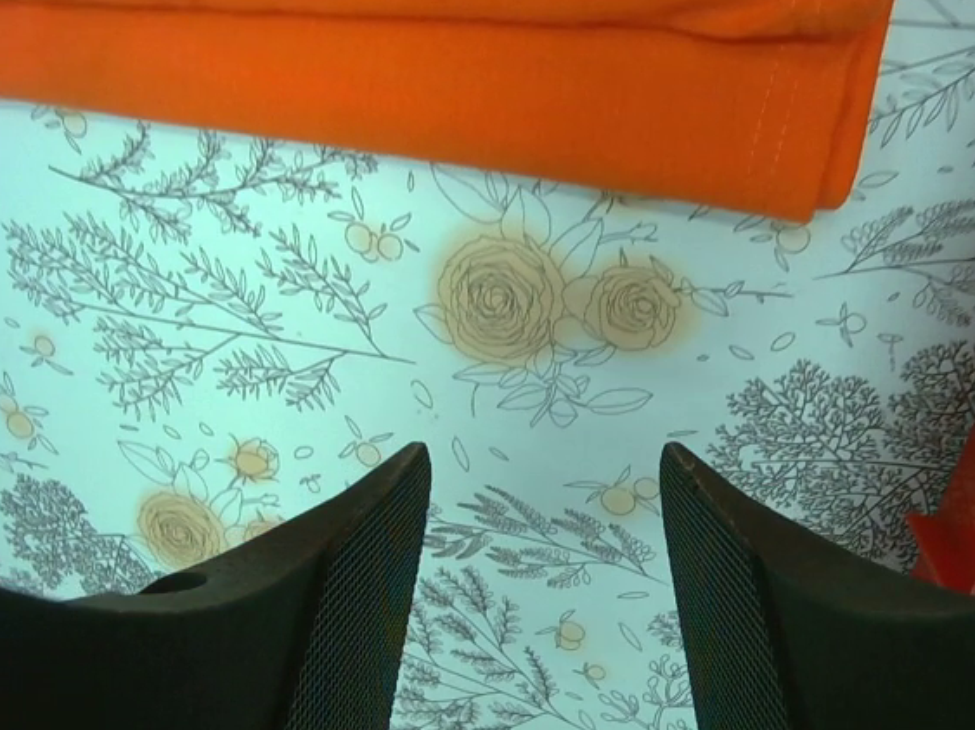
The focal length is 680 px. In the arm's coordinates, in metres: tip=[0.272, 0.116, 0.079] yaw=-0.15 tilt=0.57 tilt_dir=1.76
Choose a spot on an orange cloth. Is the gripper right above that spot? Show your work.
Orange cloth: at (705, 75)
Spot straight below the gripper: (591, 359)
Error right in the picture: about 0.029 m
Error up in the picture: about 0.080 m
Picture right, in the arm's axes = (cos(yaw), sin(yaw)) = (cos(-0.15), sin(-0.15)) = (0.989, -0.149)
Picture up, in the arm's axes = (-sin(yaw), cos(yaw)) = (0.149, 0.989)
Move = error right * picture right + error up * picture up = 0.029 * (0.989, -0.149) + 0.080 * (0.149, 0.989) = (0.041, 0.075) m
Goal = tip + move = (0.272, 0.116) + (0.041, 0.075) = (0.313, 0.191) m
Distance to move = sqrt(0.041^2 + 0.075^2) = 0.085 m
Lined up (within 0.02 m)? 0.085 >= 0.02, so no
